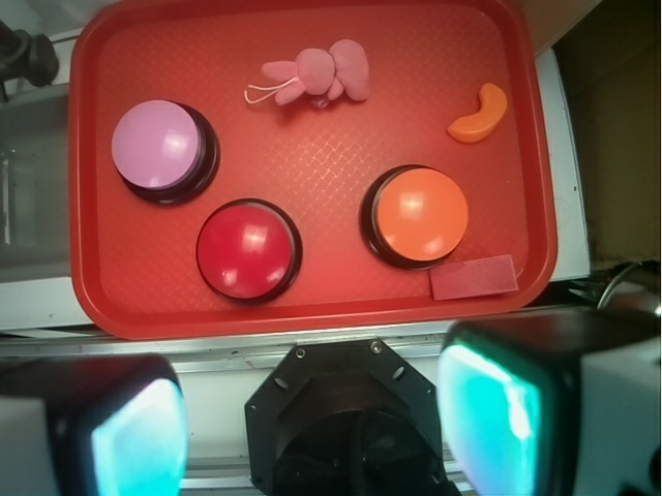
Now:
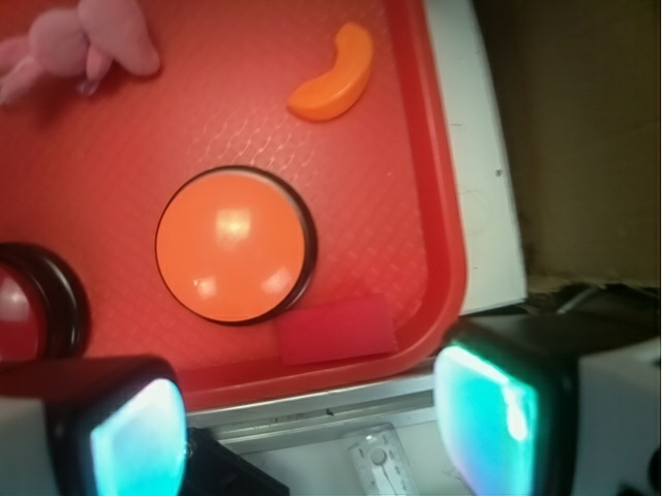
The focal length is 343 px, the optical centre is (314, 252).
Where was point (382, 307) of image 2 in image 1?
[506, 263]
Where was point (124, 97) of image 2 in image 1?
[343, 113]
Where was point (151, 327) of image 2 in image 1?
[347, 266]
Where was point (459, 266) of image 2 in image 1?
[551, 245]
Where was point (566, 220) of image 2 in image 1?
[619, 221]
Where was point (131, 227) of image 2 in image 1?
[341, 198]
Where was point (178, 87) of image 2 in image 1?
[378, 111]
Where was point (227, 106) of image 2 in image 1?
[408, 127]
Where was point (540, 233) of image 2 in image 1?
[601, 230]
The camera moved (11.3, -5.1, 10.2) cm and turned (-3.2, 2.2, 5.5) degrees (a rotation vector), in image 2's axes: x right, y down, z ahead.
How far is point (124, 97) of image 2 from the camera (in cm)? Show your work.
Match in image 1: (343, 113)
Lens distortion: too large to triangulate
Estimated depth ~ 19.4 cm
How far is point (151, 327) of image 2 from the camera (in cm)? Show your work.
Match in image 1: (347, 266)
Lens distortion: small
With the camera's turn undone = (347, 266) rotated by (3.2, -2.2, -5.5) degrees = (334, 244)
Parallax in x = 334 - 151 = 183 px
Pixels from centre = 334 - 314 = 20 px
Depth = (focal length * move right - pixels from centre * move ahead) / parallax = (343 * 11.3 - 20 * 10.2) / 183 = (3875.9 - 204) / 183 = 3671.9 / 183 = 20.1 cm
